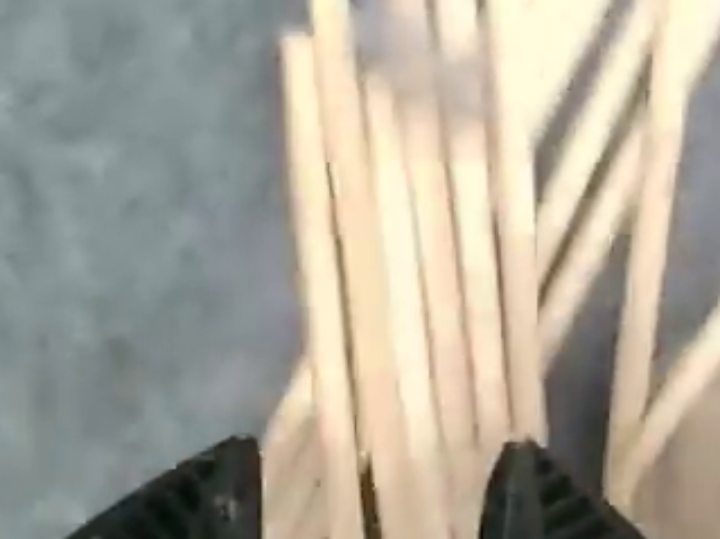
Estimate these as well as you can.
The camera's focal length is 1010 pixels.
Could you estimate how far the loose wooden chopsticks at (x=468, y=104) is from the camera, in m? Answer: 0.150 m
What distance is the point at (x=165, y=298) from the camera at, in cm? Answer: 15.1 cm
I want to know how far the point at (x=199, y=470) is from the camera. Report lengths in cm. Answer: 12.4 cm
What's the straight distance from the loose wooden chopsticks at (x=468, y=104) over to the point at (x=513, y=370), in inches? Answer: 1.7 in
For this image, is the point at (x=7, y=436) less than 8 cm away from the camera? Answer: nope
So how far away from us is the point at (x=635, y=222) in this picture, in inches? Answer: 6.6 in
